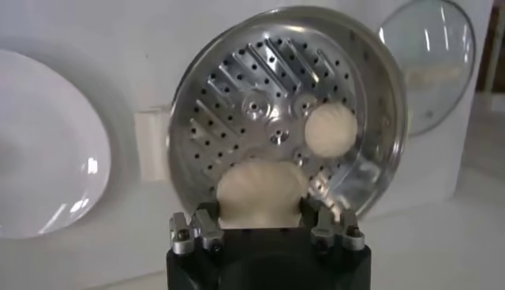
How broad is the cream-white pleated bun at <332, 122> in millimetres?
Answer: 69 millimetres
